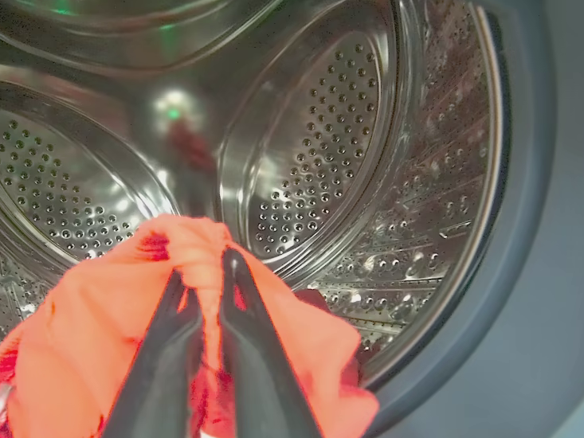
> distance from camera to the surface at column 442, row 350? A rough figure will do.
It's 0.18 m away.
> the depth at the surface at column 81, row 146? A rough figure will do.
Close to 0.39 m.
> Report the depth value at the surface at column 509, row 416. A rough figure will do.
Depth: 0.15 m.
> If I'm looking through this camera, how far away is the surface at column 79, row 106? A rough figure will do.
About 0.38 m from the camera.
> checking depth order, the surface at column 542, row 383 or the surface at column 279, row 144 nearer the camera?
The surface at column 542, row 383 is closer to the camera.
